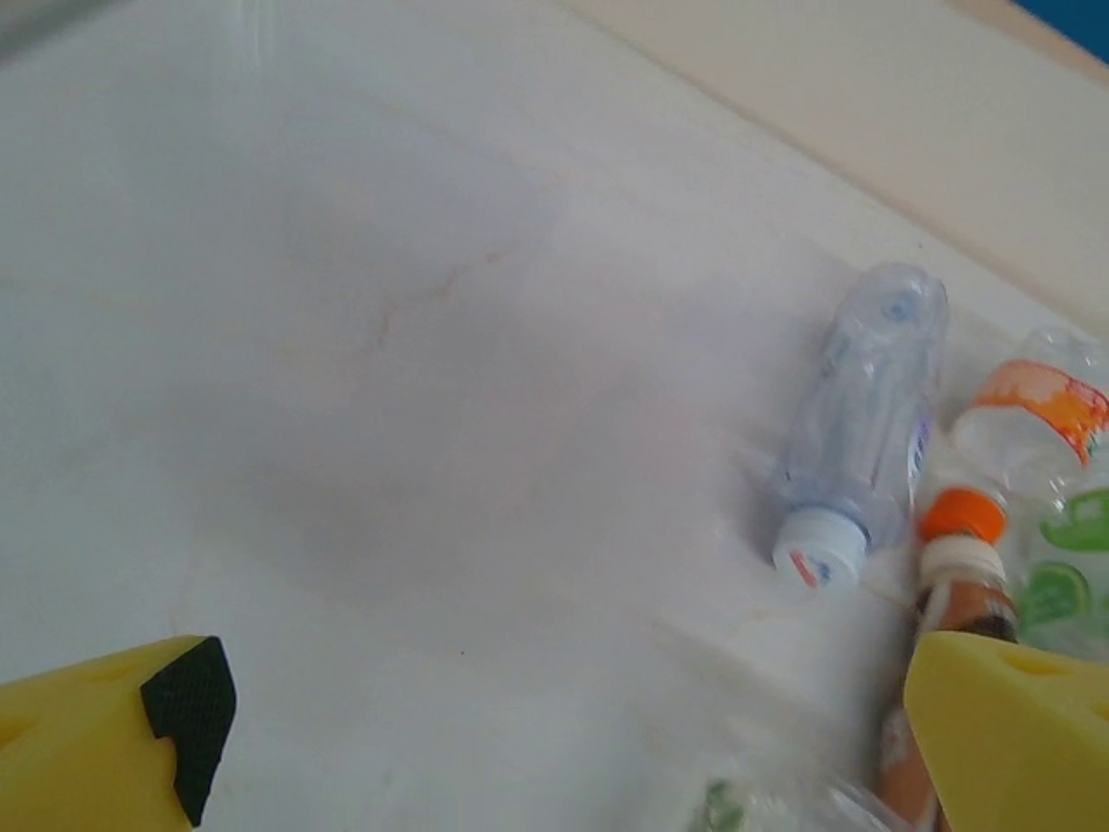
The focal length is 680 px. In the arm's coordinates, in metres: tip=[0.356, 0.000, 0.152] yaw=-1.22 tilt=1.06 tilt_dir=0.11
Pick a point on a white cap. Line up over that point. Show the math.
White cap: at (822, 545)
Going straight down, the gripper lands at: (389, 762)
Gap right in the picture ≈ 0.141 m
Gap up in the picture ≈ 0.071 m
Picture right, in the arm's axes = (cos(yaw), sin(yaw)) = (cos(-1.22), sin(-1.22)) = (0.344, -0.939)
Picture up, in the arm's axes = (-sin(yaw), cos(yaw)) = (0.939, 0.344)
Move = gap right × picture right + gap up × picture up = 0.141 × (0.344, -0.939) + 0.071 × (0.939, 0.344) = (0.115, -0.108) m
Goal = tip + move = (0.356, 0.000) + (0.115, -0.108) = (0.471, -0.108) m
Length of the move = √(0.115² + (-0.108)²) = 0.158 m
Lined up before moving (within 0.02 m)? 0.158 ≥ 0.02, so no
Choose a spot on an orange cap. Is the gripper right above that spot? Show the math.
Orange cap: at (960, 510)
Going straight down, the gripper lands at: (389, 762)
Gap right in the picture ≈ 0.236 m
Gap up in the picture ≈ 0.104 m
Picture right, in the arm's axes = (cos(yaw), sin(yaw)) = (cos(-1.22), sin(-1.22)) = (0.344, -0.939)
Picture up, in the arm's axes = (-sin(yaw), cos(yaw)) = (0.939, 0.344)
Move = gap right × picture right + gap up × picture up = 0.236 × (0.344, -0.939) + 0.104 × (0.939, 0.344) = (0.179, -0.186) m
Goal = tip + move = (0.356, 0.000) + (0.179, -0.186) = (0.535, -0.186) m
Length of the move = √(0.179² + (-0.186)²) = 0.258 m
Lined up (within 0.02 m)? 0.258 ≥ 0.02, so no
